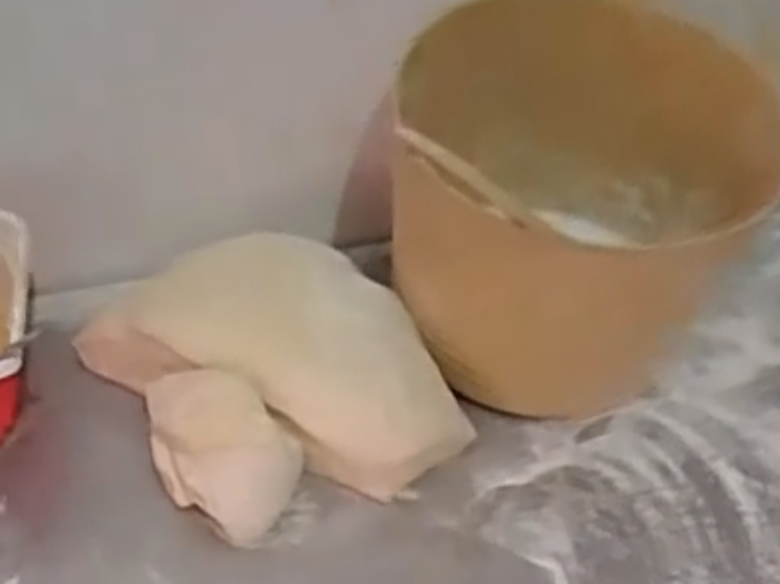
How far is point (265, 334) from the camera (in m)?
0.61
